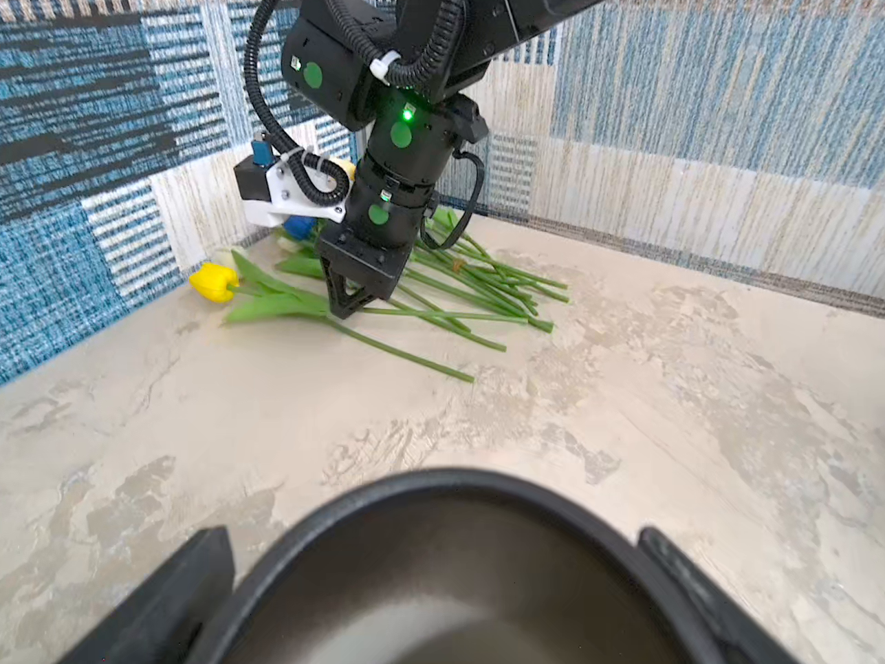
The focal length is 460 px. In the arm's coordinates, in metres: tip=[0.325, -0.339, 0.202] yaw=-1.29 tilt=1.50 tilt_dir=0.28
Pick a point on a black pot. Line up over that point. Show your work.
Black pot: pixel (435, 481)
Spot straight below the gripper: (422, 557)
Gap right in the picture ≈ 0.002 m
Gap up in the picture ≈ -0.003 m
Picture right, in the arm's axes = (cos(yaw), sin(yaw)) = (cos(-1.29), sin(-1.29)) = (0.277, -0.961)
Picture up, in the arm's axes = (-sin(yaw), cos(yaw)) = (0.961, 0.277)
Move = gap right × picture right + gap up × picture up = 0.002 × (0.277, -0.961) + (-0.003) × (0.961, 0.277) = (-0.002, -0.003) m
Target = tip + move = (0.325, -0.339) + (-0.002, -0.003) = (0.323, -0.342) m
Distance to move = √((-0.002)² + (-0.003)²) = 0.004 m
Lined up before moving (within 0.02 m)? 0.004 < 0.02, so yes
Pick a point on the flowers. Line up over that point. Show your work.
Flowers: pixel (478, 280)
Spot straight below the gripper: (422, 557)
Gap right in the picture ≈ 0.057 m
Gap up in the picture ≈ 0.389 m
Picture right, in the arm's axes = (cos(yaw), sin(yaw)) = (cos(-1.29), sin(-1.29)) = (0.277, -0.961)
Picture up, in the arm's axes = (-sin(yaw), cos(yaw)) = (0.961, 0.277)
Move = gap right × picture right + gap up × picture up = 0.057 × (0.277, -0.961) + 0.389 × (0.961, 0.277) = (0.390, 0.053) m
Target = tip + move = (0.325, -0.339) + (0.390, 0.053) = (0.715, -0.286) m
Distance to move = √(0.390² + 0.053²) = 0.394 m
Lined up before moving (within 0.02 m)? 0.394 ≥ 0.02, so no
